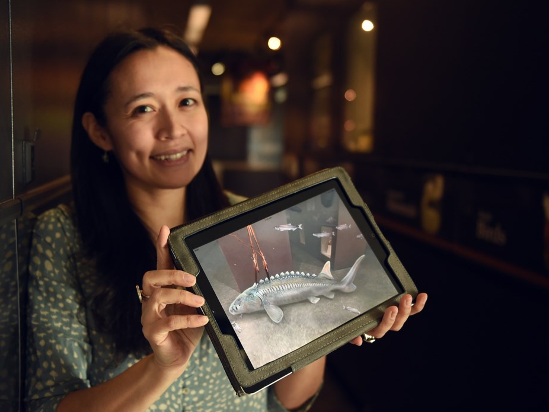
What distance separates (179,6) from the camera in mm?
6440

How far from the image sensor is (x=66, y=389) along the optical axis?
3.04ft

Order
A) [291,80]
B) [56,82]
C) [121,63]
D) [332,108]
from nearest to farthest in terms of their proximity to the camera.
[121,63], [56,82], [332,108], [291,80]

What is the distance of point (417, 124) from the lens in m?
2.36

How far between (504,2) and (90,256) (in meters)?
1.50

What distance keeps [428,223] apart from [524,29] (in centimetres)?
91

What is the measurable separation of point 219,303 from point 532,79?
1268mm

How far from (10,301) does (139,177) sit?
35 centimetres

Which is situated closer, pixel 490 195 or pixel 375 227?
pixel 375 227

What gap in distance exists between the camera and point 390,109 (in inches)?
106

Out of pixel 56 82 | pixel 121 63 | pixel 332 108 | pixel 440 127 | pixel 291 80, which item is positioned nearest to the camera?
pixel 121 63

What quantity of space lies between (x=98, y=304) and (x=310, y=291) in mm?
472

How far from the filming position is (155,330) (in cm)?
75

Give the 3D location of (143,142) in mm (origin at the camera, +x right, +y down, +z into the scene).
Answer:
(-270, -131, 1039)

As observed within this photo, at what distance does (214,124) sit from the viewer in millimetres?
12801

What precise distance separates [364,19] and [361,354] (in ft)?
6.72

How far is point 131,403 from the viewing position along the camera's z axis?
2.74 ft

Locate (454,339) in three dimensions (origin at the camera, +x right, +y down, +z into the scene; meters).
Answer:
(0.68, 0.51, 1.92)

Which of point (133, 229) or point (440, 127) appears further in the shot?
point (440, 127)

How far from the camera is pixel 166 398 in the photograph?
1079mm

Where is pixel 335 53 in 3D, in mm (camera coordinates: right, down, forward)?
(467, -1171, 3866)

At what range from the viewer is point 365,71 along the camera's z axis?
326 centimetres

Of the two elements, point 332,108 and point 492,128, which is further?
point 332,108
